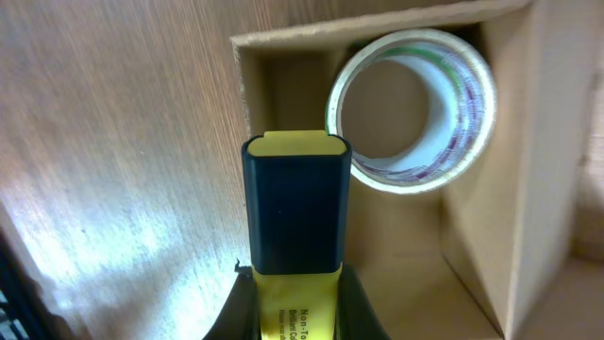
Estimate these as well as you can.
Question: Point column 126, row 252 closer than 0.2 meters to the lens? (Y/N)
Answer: N.

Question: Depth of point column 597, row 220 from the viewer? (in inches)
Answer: Point column 597, row 220 sits 10.1 inches from the camera.

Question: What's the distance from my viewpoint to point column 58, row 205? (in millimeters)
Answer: Along the camera's viewing axis, point column 58, row 205 is 282 millimeters out.

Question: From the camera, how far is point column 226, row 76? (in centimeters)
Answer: The distance between the lens and point column 226, row 76 is 24.1 centimeters.

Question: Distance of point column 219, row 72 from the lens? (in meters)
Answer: The distance from the camera to point column 219, row 72 is 0.240 meters.

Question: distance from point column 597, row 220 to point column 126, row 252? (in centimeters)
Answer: Point column 126, row 252 lies at a distance from point column 597, row 220 of about 42.2 centimeters.

